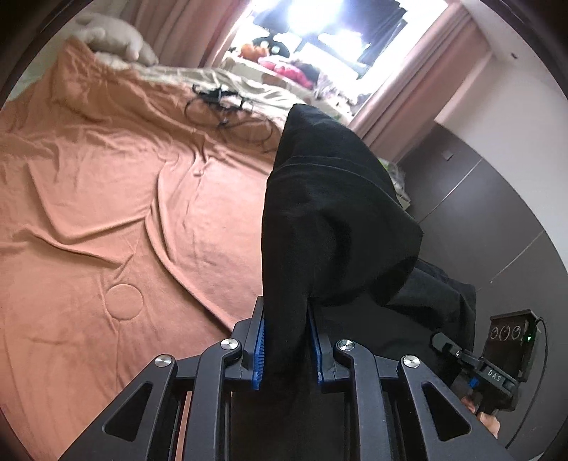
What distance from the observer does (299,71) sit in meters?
1.27

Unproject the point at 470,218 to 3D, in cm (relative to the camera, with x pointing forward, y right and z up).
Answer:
(110.0, 130.3, 19.1)

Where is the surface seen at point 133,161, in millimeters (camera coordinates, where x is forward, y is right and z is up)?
(378, -344, 192)

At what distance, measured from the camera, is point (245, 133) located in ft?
2.11

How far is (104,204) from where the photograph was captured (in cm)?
28.0

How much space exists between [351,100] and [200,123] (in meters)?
1.59

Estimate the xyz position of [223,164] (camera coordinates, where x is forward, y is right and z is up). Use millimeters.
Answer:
(528, -161, 216)

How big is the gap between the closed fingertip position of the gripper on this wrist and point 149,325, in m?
0.21

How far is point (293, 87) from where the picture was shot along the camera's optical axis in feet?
4.18

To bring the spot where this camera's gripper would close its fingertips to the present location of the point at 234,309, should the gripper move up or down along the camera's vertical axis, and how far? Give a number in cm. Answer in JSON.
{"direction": "down", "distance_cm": 5.7}

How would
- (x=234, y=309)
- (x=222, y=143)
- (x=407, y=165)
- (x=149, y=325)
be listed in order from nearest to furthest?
(x=149, y=325), (x=234, y=309), (x=222, y=143), (x=407, y=165)

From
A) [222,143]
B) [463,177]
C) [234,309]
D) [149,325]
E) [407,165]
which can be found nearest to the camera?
[149,325]

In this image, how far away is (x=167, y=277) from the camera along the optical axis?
0.28 m

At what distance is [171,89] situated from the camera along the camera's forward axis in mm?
543

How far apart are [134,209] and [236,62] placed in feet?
4.64

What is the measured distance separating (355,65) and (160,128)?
2.37 meters

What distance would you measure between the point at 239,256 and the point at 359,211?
28.7cm

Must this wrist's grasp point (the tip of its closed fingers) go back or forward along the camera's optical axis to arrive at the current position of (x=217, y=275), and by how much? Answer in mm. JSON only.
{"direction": "forward", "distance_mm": 192}

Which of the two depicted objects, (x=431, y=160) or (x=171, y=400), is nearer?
(x=171, y=400)

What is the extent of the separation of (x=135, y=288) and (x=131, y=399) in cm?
25.4

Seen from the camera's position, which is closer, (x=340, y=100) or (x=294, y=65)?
(x=294, y=65)

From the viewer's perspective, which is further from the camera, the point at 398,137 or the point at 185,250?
the point at 398,137

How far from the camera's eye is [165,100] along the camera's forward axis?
51.0 cm

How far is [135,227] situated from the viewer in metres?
0.30

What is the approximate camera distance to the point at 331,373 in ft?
0.21

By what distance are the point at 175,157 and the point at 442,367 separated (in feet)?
2.08

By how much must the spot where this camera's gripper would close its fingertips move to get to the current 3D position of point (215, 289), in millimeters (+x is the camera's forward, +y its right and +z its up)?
(175, -102, -29)
